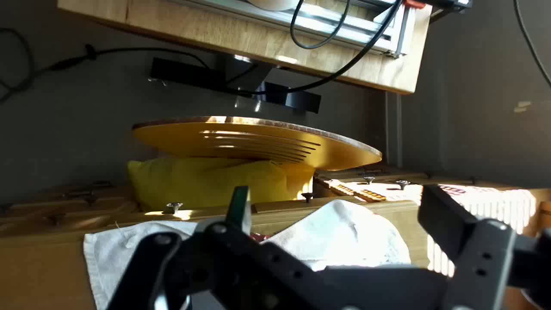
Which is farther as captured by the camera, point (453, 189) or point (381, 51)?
point (453, 189)

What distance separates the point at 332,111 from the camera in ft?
4.378

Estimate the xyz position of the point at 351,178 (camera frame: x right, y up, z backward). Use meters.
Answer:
(0.221, -0.064, -0.947)

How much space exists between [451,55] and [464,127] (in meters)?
0.235

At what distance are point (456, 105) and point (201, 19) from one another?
2.647 feet

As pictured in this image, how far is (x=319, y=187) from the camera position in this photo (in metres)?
0.923

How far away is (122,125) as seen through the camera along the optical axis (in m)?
1.205

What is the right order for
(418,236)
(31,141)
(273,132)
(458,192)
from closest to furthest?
(273,132)
(418,236)
(458,192)
(31,141)

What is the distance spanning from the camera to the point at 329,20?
0.586 meters

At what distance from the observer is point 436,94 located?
1068 mm

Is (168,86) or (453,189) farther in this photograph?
(168,86)

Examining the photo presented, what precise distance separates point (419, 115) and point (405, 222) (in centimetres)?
70.4

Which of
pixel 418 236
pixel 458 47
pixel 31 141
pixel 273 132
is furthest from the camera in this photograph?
pixel 31 141

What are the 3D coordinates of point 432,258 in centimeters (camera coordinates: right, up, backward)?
(29.2, -19.0, -59.5)

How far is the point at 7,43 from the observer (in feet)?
3.747

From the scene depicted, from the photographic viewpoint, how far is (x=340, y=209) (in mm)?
559

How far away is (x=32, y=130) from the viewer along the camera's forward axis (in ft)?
3.832

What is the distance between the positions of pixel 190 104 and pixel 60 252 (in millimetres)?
817

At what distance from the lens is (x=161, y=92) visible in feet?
3.996

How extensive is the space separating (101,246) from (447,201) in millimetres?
527

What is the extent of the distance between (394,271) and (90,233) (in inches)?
21.25

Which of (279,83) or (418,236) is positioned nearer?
(418,236)

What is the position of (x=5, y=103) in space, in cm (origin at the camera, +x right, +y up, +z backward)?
(-99.1, 19.9, -115.1)
